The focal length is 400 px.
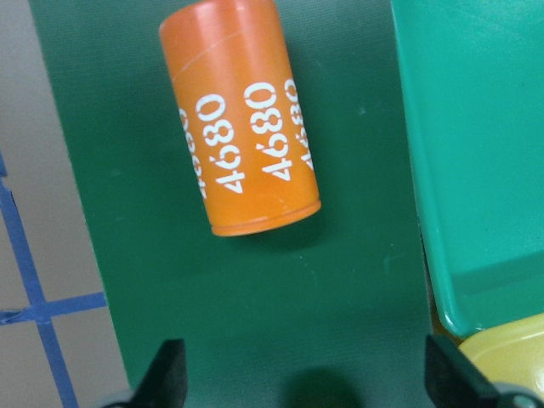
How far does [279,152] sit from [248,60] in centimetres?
3.3

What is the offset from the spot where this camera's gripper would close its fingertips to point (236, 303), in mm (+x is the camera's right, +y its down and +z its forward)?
(-29, -12, 23)

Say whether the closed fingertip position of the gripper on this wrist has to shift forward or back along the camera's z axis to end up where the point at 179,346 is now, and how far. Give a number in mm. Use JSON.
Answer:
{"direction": "back", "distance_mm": 20}

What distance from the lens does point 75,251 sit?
0.248m

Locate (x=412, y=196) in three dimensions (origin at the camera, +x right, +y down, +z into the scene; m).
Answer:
(0.063, -0.003, 0.179)

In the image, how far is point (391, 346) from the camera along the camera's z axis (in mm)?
190

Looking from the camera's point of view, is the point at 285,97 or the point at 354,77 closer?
the point at 285,97

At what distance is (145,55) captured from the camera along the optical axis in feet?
0.543

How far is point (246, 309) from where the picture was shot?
184mm

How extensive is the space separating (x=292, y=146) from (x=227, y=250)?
0.062 metres

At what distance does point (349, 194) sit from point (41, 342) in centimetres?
22.1

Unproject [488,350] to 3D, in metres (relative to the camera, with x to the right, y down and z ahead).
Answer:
(0.131, 0.090, 0.241)

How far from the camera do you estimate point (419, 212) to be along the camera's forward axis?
23.1 centimetres

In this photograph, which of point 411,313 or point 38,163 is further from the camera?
point 38,163

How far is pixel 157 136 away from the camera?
0.170 metres

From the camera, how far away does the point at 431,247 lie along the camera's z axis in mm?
235

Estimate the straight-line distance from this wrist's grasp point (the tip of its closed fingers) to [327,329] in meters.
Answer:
0.030

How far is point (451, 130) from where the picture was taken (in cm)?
24.6

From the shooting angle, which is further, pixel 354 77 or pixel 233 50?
pixel 354 77

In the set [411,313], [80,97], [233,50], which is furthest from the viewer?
[411,313]

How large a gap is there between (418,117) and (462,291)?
11.8cm

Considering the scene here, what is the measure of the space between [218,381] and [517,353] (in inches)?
8.35

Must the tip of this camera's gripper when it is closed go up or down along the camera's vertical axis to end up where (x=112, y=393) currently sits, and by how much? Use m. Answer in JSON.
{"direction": "down", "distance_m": 0.068}

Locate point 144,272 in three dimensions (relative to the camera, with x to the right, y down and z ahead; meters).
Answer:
(-0.058, 0.031, 0.178)

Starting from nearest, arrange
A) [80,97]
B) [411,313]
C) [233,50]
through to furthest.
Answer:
1. [233,50]
2. [80,97]
3. [411,313]

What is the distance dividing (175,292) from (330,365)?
81mm

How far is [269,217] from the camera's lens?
142 mm
